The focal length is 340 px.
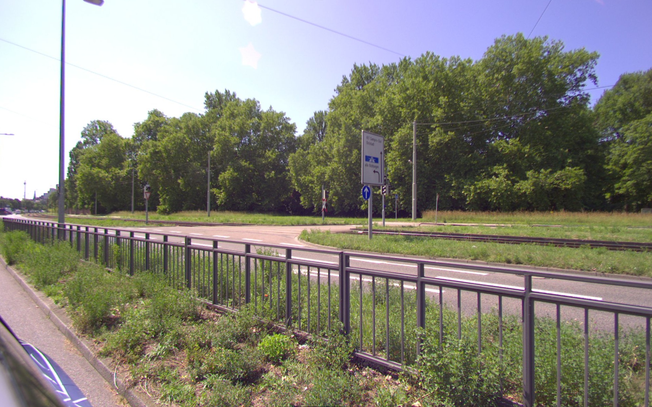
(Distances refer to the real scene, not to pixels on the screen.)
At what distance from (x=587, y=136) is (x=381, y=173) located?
37.9 m

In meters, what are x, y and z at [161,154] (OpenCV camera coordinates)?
(-32.14, -9.40, 68.15)

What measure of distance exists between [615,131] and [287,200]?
2363 inches

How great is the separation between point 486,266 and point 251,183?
213ft

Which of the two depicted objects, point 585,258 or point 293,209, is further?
point 293,209

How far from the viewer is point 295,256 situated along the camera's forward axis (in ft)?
37.7

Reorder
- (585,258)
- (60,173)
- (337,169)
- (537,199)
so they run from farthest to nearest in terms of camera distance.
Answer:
1. (337,169)
2. (537,199)
3. (60,173)
4. (585,258)

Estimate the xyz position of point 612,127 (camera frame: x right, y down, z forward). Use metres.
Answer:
(53.08, -13.21, 61.69)

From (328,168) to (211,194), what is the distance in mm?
27228

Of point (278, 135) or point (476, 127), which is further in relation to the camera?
point (278, 135)

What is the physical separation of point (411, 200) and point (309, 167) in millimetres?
21406

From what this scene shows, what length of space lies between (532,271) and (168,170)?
69.2 metres

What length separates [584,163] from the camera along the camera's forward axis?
129 feet

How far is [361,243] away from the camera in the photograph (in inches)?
520

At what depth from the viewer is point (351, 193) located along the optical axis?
160ft

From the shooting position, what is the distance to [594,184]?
3966cm

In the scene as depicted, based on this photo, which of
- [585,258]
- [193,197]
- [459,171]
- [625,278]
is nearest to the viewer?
[625,278]

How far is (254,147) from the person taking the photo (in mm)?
67972

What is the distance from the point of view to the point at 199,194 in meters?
65.3

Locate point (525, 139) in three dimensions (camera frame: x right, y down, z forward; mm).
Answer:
(24003, -7208, 39740)

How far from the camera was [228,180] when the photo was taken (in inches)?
2414

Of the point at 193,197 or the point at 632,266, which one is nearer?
the point at 632,266

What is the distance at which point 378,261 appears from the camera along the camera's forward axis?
422 inches
